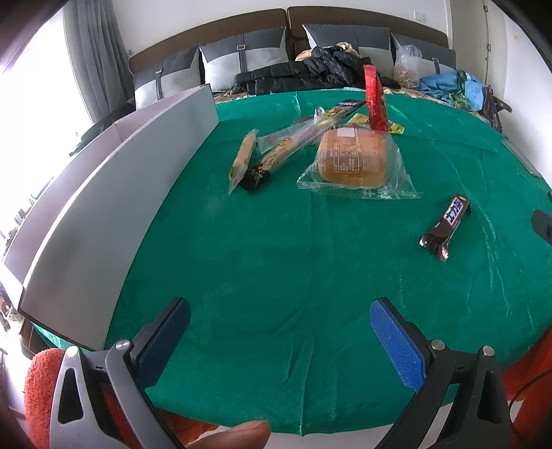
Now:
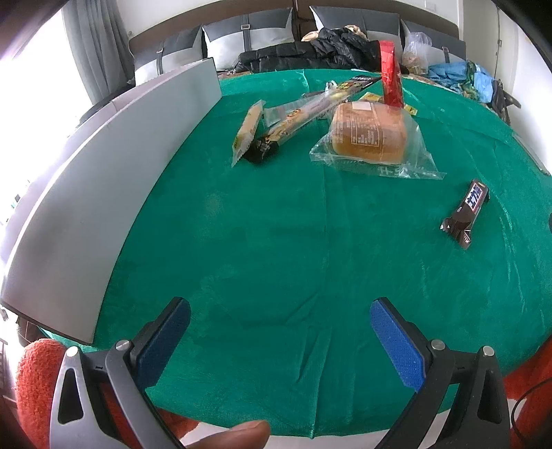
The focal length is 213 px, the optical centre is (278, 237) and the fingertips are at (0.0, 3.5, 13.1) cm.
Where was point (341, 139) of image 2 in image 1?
[324, 168]
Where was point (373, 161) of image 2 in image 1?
[354, 187]
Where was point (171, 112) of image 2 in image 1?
[172, 141]
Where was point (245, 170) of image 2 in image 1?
[241, 198]
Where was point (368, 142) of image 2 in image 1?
[349, 170]
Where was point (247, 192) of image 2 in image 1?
[242, 218]
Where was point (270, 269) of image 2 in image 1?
[262, 286]
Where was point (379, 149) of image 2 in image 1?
[359, 175]
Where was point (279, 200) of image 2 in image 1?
[271, 225]
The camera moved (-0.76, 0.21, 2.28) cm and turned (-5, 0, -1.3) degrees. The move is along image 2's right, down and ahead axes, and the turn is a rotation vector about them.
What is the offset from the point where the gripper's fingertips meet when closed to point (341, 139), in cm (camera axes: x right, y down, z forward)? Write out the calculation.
In image 1: (324, 168)
Lens distortion: too large to triangulate
Estimated depth ≈ 15.9 cm
Right of the camera ≈ 5.3 cm
Down from the camera ≈ -8.2 cm
From the fingertips = (right, down, depth) − fingertips = (5.3, -8.2, 15.9) − (0.0, 3.5, 13.1) = (5.3, -11.7, 2.8) cm
Would the fingertips close on that exact spot? no
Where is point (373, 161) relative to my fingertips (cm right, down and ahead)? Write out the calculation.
In image 1: (354, 187)
Lens distortion: too large to triangulate
Estimated depth ≈ 16.0 cm
Right of the camera ≈ 8.1 cm
Down from the camera ≈ -6.5 cm
From the fingertips = (right, down, depth) − fingertips = (8.1, -6.5, 16.0) − (0.0, 3.5, 13.1) = (8.1, -10.0, 2.9) cm
Would the fingertips close on that exact spot? no
